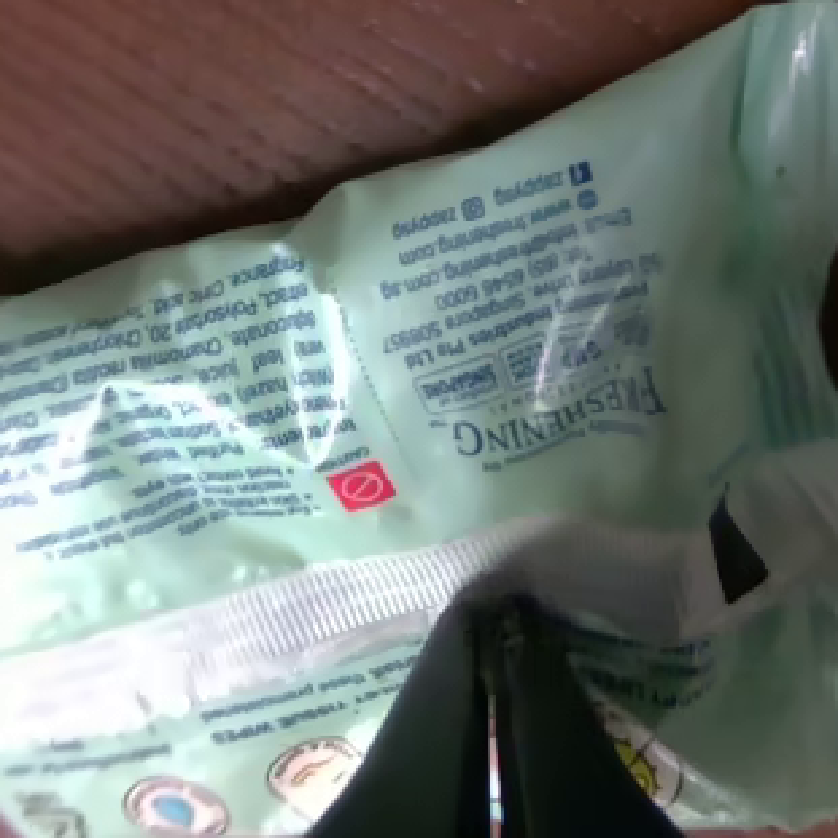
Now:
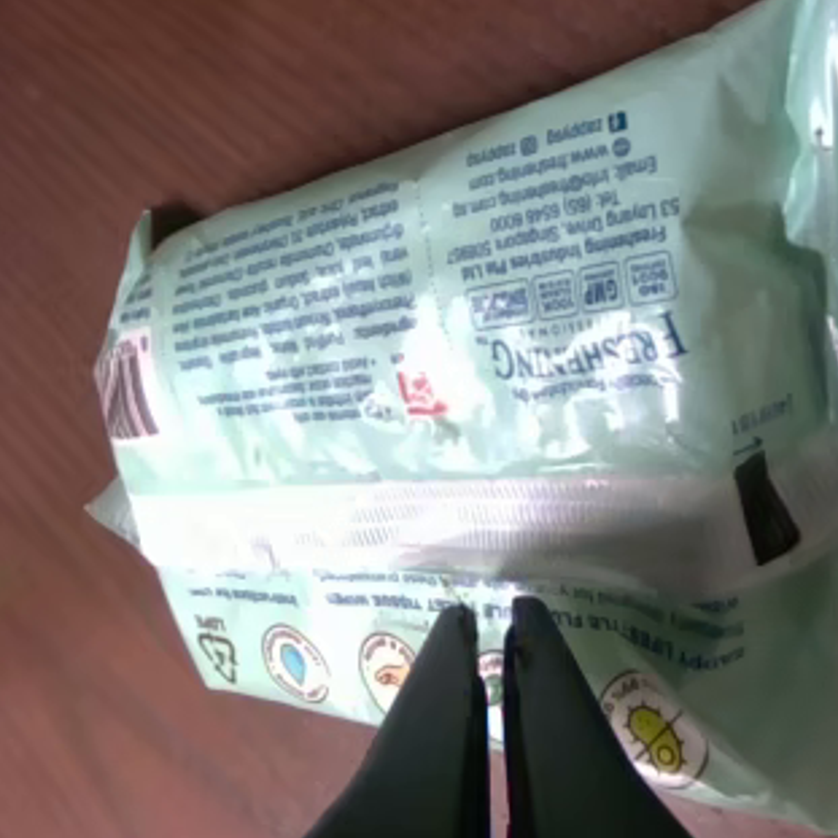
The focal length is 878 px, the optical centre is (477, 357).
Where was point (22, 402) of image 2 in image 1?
out of view
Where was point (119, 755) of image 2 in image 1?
out of view
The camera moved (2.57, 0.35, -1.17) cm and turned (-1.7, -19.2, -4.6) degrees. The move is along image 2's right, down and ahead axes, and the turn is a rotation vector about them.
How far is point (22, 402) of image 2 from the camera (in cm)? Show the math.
In image 1: out of view, so can't triangulate
Depth by eye ~ 18.7 cm
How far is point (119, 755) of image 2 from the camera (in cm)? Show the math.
In image 1: out of view, so can't triangulate
Depth by eye ~ 20.6 cm
